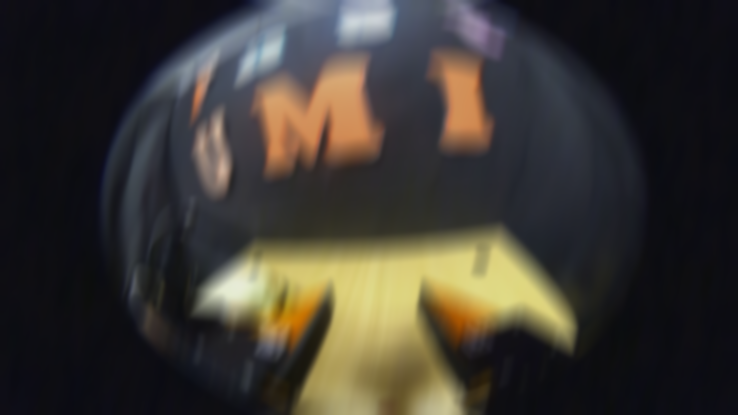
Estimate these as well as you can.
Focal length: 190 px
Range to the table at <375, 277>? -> ~0.511 metres
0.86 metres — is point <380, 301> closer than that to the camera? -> yes
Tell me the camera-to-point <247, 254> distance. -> ~0.710 metres
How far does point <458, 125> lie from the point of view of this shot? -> ~0.398 metres
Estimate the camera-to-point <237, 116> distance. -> ~0.414 metres
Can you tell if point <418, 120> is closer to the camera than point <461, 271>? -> yes
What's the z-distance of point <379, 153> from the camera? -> ~0.465 metres
